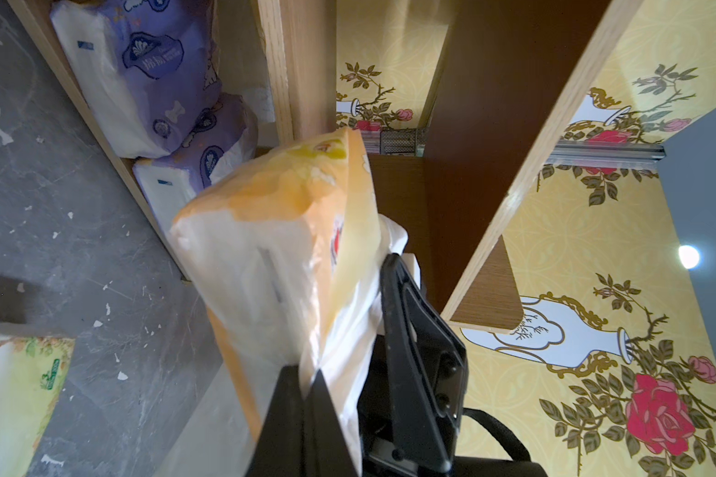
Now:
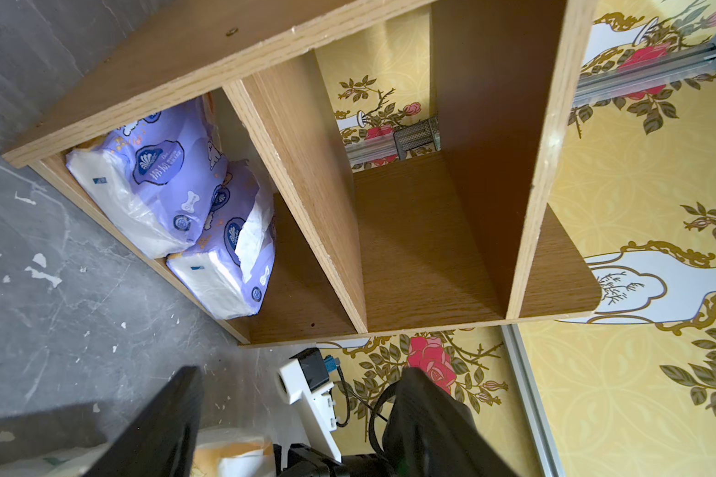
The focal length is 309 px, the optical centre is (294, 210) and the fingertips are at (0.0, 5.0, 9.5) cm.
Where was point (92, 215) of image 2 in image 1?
[64, 84]
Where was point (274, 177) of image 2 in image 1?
[276, 106]
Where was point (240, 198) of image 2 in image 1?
[225, 129]
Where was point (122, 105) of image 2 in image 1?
out of view
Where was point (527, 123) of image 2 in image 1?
[516, 147]
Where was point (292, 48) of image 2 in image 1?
out of view
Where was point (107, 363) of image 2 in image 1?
[43, 246]
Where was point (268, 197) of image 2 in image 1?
[254, 139]
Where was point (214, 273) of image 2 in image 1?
[181, 194]
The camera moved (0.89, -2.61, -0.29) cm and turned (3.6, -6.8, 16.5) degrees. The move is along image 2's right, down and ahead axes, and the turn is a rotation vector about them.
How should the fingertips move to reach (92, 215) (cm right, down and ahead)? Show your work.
Same point in image 1: (64, 84)
Lens distortion: small, but non-square pixels can throw off triangulation
Depth by eye ≈ 23.7 cm
Right of the camera = (x - centre x) · depth / focal length = (92 - 294) · 23.7 / 309 = -15.5 cm
Down from the camera = (y - centre y) · depth / focal length = (215 - 210) · 23.7 / 309 = 0.4 cm
Offset = (right, down, depth) - fingertips = (-15.5, 0.4, 23.7) - (0.0, 5.0, 9.5) = (-15.5, -4.6, 14.2) cm
Between the fingers? no
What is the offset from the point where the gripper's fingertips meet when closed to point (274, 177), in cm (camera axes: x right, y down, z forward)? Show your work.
Same point in image 1: (276, 106)
Lens distortion: small, but non-square pixels can throw off triangulation
Depth by eye ≈ 19.5 cm
Right of the camera ≈ -1.3 cm
Down from the camera ≈ -1.9 cm
Offset = (right, down, depth) - fingertips = (-1.3, -1.9, 19.5) - (0.0, 5.0, 9.5) = (-1.3, -6.9, 10.0) cm
Between the fingers? no
